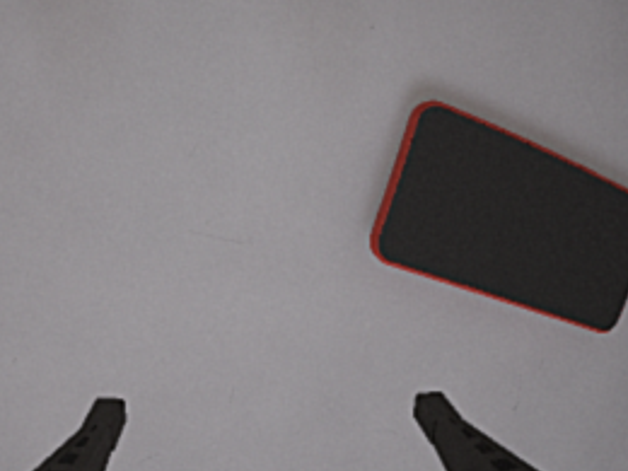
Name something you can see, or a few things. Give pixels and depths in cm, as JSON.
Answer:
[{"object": "phone", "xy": [510, 221], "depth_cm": 22.5}]

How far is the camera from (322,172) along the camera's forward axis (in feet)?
0.713

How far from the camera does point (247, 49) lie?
0.203 meters

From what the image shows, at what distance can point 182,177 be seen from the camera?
0.209 metres

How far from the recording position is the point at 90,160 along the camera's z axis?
202 millimetres

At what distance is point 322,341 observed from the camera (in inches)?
9.16

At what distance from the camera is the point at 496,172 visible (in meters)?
0.220

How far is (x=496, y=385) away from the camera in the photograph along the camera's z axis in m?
0.252

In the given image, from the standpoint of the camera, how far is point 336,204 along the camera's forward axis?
8.70 inches
